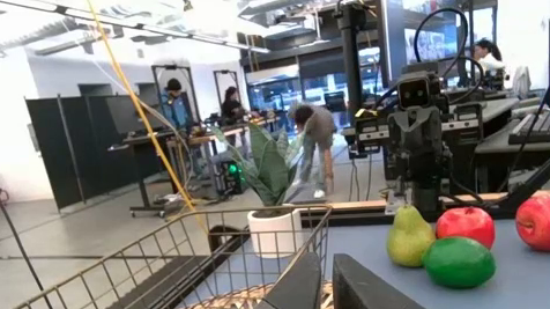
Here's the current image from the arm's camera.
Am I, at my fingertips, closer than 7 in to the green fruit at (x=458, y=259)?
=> no
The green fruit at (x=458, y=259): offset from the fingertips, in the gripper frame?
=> right by 7.7 in, down by 6.3 in, forward by 12.4 in
